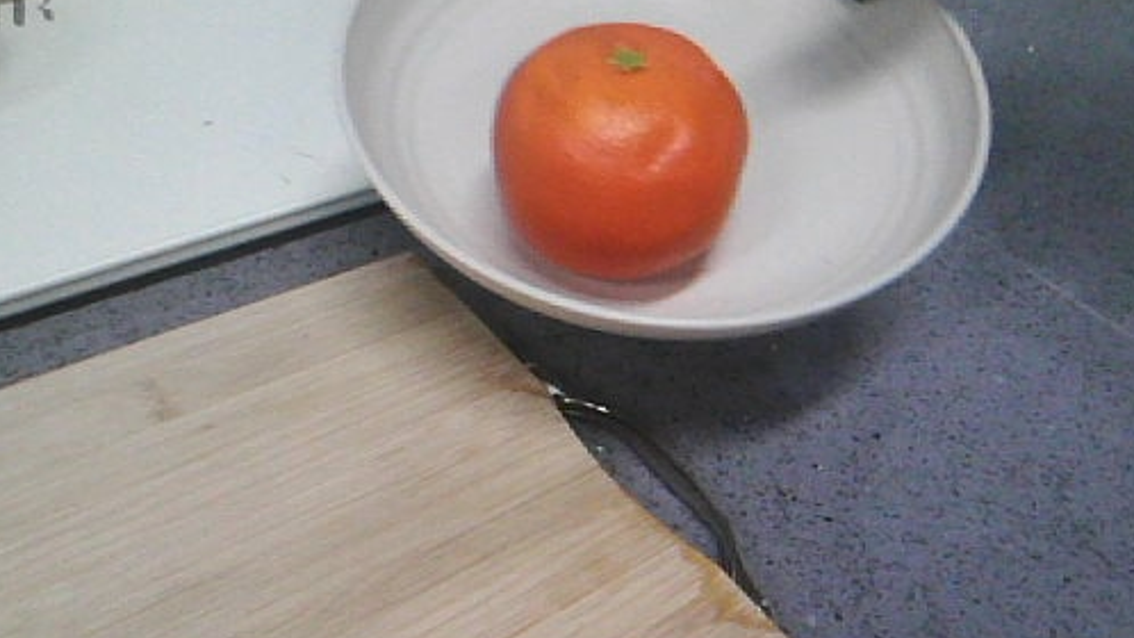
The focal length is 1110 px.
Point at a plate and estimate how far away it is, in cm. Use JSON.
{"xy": [868, 108], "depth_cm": 39.0}
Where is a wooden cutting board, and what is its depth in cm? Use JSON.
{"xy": [231, 559], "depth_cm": 28.7}
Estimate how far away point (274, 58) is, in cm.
47.1
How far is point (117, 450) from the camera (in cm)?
30.6
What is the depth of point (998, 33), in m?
0.582
